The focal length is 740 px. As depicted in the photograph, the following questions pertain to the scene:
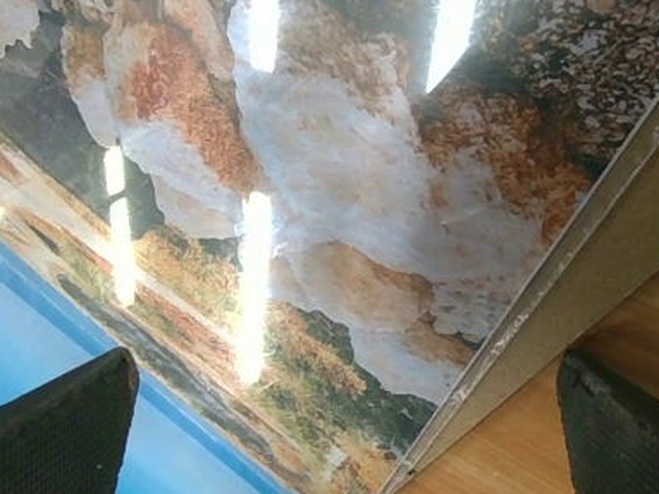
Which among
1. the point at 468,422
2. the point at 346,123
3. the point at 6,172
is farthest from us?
the point at 6,172

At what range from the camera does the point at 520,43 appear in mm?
115

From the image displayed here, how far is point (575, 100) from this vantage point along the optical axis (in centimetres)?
11.5

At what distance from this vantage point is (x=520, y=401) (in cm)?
16.0

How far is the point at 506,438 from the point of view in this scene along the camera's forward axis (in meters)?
0.17

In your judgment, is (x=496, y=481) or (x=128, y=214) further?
(x=128, y=214)

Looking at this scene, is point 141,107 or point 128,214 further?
point 128,214

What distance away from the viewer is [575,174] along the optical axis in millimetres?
121

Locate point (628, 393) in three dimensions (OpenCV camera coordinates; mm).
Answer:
(48, 23, 114)

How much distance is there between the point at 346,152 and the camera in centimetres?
14.6

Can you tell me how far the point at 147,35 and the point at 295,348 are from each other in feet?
0.27

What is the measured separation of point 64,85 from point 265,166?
0.06 meters

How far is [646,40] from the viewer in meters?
0.10

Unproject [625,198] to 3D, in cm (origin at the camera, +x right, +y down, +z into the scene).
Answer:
(4.9, -0.8, 11.9)

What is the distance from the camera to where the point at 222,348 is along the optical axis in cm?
20.7

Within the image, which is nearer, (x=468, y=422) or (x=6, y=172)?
(x=468, y=422)

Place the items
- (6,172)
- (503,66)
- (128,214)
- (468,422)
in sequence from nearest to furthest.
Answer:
1. (503,66)
2. (468,422)
3. (128,214)
4. (6,172)

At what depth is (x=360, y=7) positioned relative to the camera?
128 millimetres

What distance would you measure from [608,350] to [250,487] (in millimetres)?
144

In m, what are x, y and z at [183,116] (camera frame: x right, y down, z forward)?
(-0.032, -0.029, 0.167)

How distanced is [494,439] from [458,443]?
0.43 inches

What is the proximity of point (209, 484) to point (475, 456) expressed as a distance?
0.379ft
